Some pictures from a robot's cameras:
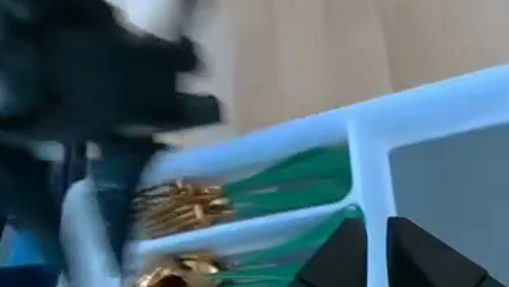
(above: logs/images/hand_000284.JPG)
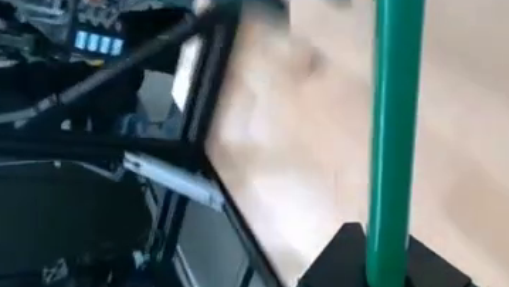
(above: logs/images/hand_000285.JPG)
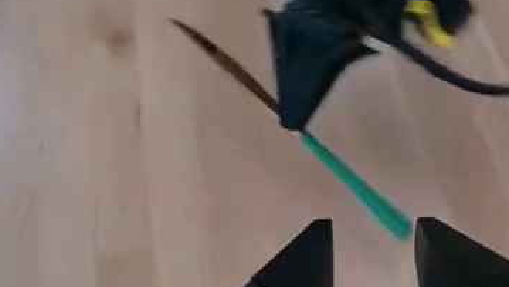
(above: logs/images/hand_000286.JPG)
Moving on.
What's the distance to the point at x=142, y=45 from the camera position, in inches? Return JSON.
{"result_in": 19}

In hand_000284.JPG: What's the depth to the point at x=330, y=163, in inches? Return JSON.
{"result_in": 13}

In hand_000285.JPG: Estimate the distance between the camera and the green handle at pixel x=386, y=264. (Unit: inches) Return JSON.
{"result_in": 3}

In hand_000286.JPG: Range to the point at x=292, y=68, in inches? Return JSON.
{"result_in": 12}

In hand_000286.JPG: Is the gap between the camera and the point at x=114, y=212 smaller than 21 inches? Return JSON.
{"result": true}

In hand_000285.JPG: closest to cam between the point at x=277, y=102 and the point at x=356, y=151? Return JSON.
{"result": "point at x=356, y=151"}

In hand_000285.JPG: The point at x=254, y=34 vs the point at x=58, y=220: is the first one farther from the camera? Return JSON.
{"result": false}

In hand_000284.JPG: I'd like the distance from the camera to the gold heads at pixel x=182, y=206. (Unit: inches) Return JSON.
{"result_in": 15}

